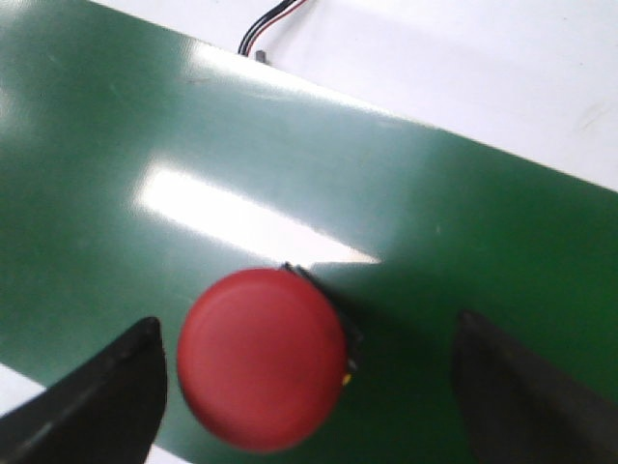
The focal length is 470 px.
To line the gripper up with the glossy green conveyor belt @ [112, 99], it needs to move 3.3 inches left.
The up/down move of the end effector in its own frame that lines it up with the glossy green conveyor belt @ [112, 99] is 1.9 inches up.
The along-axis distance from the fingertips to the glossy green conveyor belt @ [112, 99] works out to 4.1 inches.
